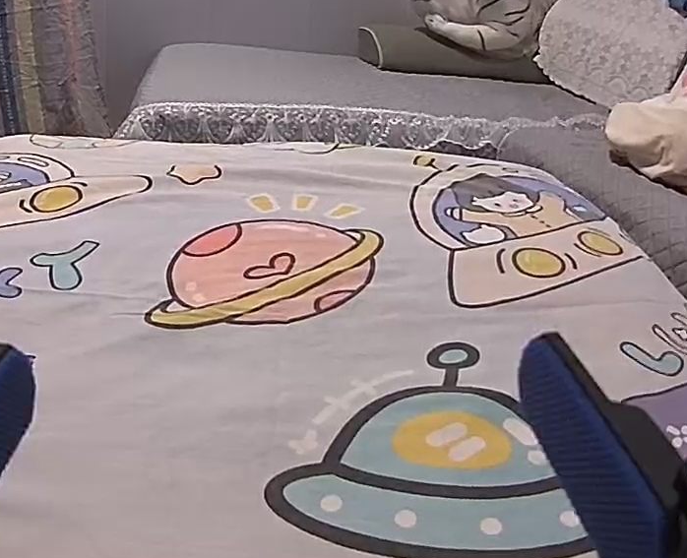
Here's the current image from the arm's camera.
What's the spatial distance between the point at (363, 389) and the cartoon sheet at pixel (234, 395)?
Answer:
0.070 m.
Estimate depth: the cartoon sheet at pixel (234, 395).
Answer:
0.316 m.
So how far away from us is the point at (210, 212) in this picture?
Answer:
0.511 m.
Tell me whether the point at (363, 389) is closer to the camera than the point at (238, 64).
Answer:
Yes.
